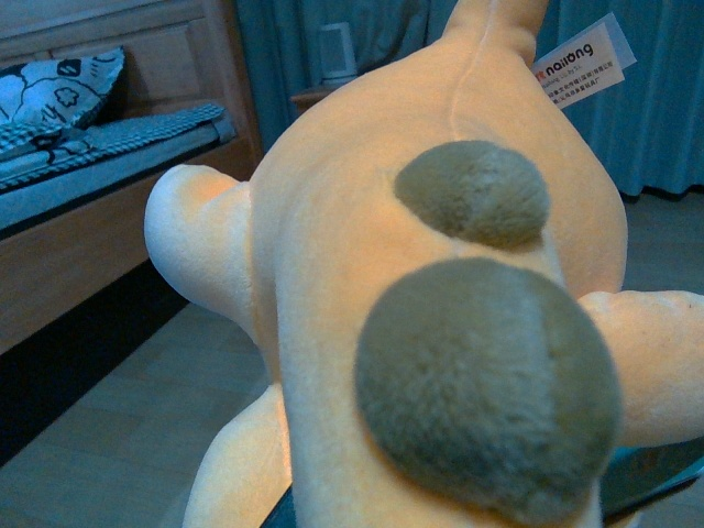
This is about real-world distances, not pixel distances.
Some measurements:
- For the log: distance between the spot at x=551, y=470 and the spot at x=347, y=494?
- Approximately 26 mm.
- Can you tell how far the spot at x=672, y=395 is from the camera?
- Approximately 94 mm.
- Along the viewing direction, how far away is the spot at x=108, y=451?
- Approximately 870 mm.
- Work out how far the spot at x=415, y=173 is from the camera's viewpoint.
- Approximately 73 mm.
